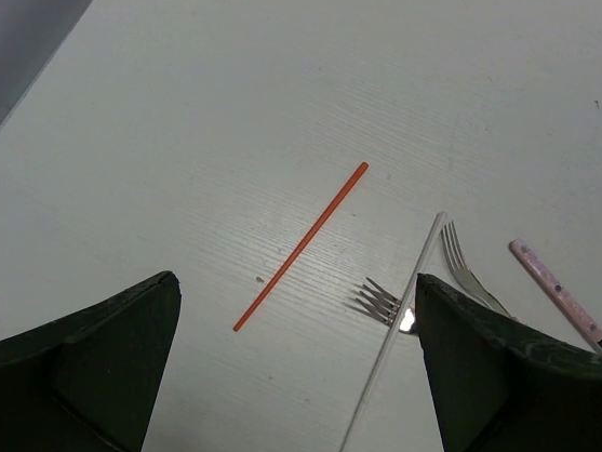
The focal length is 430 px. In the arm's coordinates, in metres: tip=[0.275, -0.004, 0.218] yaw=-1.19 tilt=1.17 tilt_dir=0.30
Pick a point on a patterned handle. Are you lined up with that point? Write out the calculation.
Patterned handle: at (574, 311)
Where the gripper would land if lowered vertically: (256, 324)
Offset right in the picture ≈ 0.292 m
Offset up in the picture ≈ 0.014 m
Picture right, in the arm's axes = (cos(yaw), sin(yaw)) = (cos(-1.19), sin(-1.19)) = (0.372, -0.928)
Picture up, in the arm's axes = (-sin(yaw), cos(yaw)) = (0.928, 0.372)
Move = offset right × picture right + offset up × picture up = 0.292 × (0.372, -0.928) + 0.014 × (0.928, 0.372) = (0.122, -0.266) m
Target = tip + move = (0.275, -0.004) + (0.122, -0.266) = (0.397, -0.270) m
Distance to move = √(0.122² + (-0.266)²) = 0.293 m
Lined up (within 0.02 m)? 0.293 ≥ 0.02, so no
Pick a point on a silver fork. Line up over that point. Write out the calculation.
Silver fork: at (462, 273)
Where the gripper would land if lowered vertically: (256, 324)
Offset right in the picture ≈ 0.183 m
Offset up in the picture ≈ 0.048 m
Picture right, in the arm's axes = (cos(yaw), sin(yaw)) = (cos(-1.19), sin(-1.19)) = (0.372, -0.928)
Picture up, in the arm's axes = (-sin(yaw), cos(yaw)) = (0.928, 0.372)
Move = offset right × picture right + offset up × picture up = 0.183 × (0.372, -0.928) + 0.048 × (0.928, 0.372) = (0.113, -0.152) m
Target = tip + move = (0.275, -0.004) + (0.113, -0.152) = (0.388, -0.156) m
Distance to move = √(0.113² + (-0.152)²) = 0.189 m
Lined up already (within 0.02 m)? 0.189 ≥ 0.02, so no
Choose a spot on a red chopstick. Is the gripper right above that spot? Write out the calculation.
Red chopstick: at (363, 168)
Where the gripper would land if lowered vertically: (256, 324)
Offset right in the picture ≈ 0.092 m
Offset up in the picture ≈ 0.143 m
Picture right, in the arm's axes = (cos(yaw), sin(yaw)) = (cos(-1.19), sin(-1.19)) = (0.372, -0.928)
Picture up, in the arm's axes = (-sin(yaw), cos(yaw)) = (0.928, 0.372)
Move = offset right × picture right + offset up × picture up = 0.092 × (0.372, -0.928) + 0.143 × (0.928, 0.372) = (0.167, -0.032) m
Target = tip + move = (0.275, -0.004) + (0.167, -0.032) = (0.442, -0.036) m
Distance to move = √(0.167² + (-0.032)²) = 0.170 m
Lined up (within 0.02 m)? 0.170 ≥ 0.02, so no
